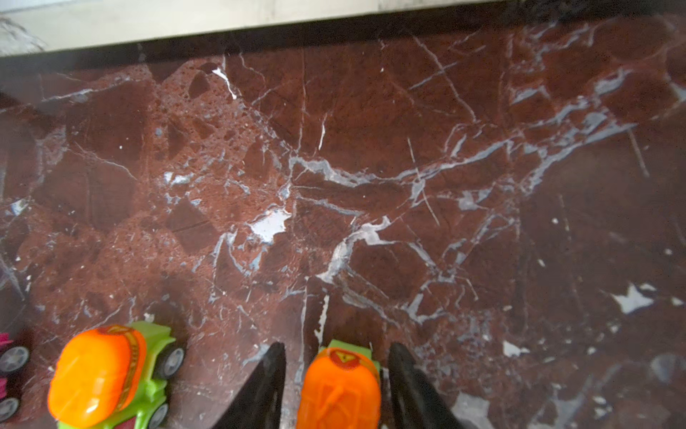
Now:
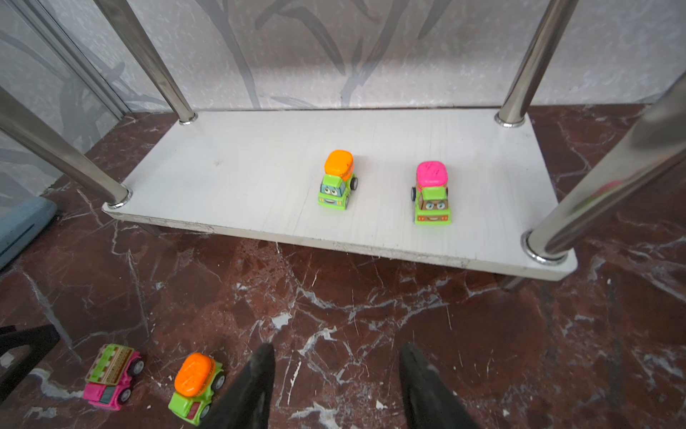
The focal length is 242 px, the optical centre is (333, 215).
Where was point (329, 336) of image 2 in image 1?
[377, 237]
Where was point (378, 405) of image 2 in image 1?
[509, 350]
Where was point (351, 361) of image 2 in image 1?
[433, 278]
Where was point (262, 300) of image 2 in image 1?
[223, 194]
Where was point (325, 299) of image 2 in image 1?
[354, 169]
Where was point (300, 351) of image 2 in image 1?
[323, 276]
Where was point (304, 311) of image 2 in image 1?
[313, 200]
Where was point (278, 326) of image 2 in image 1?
[266, 238]
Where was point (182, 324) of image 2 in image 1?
[81, 268]
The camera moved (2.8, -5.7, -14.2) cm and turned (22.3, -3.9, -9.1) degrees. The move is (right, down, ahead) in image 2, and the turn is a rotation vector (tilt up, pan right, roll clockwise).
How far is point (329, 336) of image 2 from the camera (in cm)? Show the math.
In image 1: (377, 237)
Lens distortion: small, but non-square pixels can throw off triangulation
Estimated depth ~ 24.3 cm
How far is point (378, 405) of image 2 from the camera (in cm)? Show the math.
In image 1: (509, 350)
Lens distortion: small, but non-square pixels can throw off triangulation
Estimated depth ~ 20.7 cm
